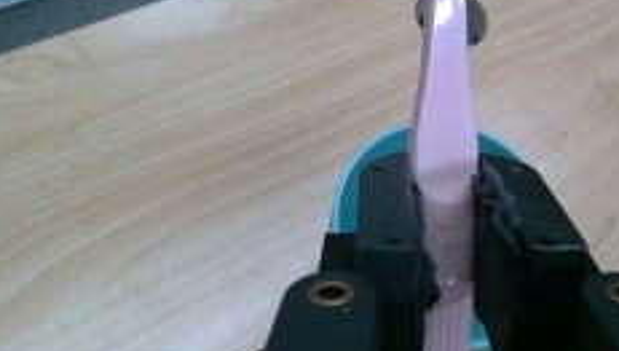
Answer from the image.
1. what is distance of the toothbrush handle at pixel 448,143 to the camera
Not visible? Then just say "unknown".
9.9 cm
